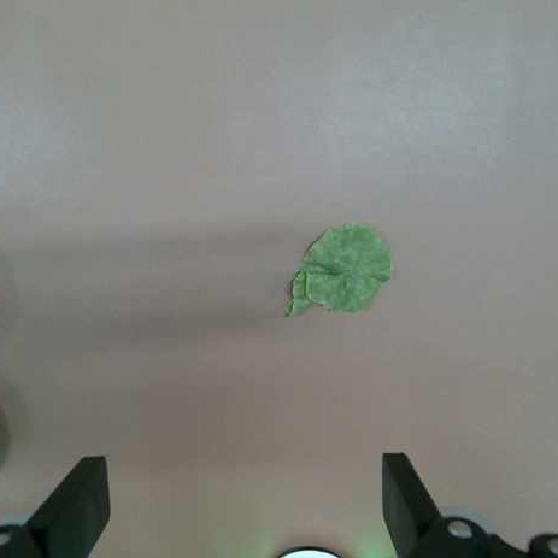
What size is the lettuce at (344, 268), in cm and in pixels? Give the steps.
Physical span ≈ 12.0 cm
Edge pixels: (295, 271), (392, 266)
Span in pixels = √((392 − 295)² + (271 − 266)²) = 97 px
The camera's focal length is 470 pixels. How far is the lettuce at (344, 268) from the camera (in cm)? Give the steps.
Depth = focal length × physical span ÷ span in pixels = 470 × 12.0 ÷ 97 = 58.1 cm
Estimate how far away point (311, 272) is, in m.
0.583
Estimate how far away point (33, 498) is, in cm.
72.0
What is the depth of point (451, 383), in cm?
61.5
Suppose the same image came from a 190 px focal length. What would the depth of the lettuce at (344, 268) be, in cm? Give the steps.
Depth = focal length × physical span ÷ span in pixels = 190 × 12.0 ÷ 97 = 23.5 cm
